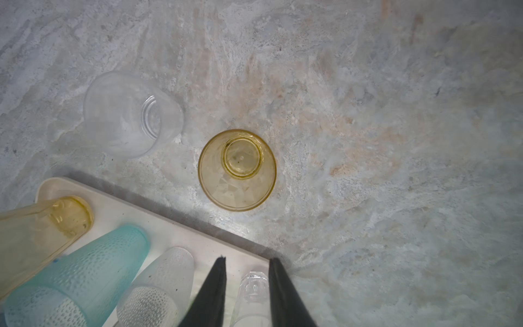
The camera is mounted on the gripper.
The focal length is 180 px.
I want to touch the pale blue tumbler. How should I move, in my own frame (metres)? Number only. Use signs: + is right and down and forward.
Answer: [-0.158, 0.082, 0.032]
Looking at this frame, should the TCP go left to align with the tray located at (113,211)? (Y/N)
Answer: Y
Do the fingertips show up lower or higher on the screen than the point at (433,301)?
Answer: higher
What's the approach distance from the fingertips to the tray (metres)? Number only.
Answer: 0.149
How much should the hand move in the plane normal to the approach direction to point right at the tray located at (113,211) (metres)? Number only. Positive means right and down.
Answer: [-0.204, 0.093]
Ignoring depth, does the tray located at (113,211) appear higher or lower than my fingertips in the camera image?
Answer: higher
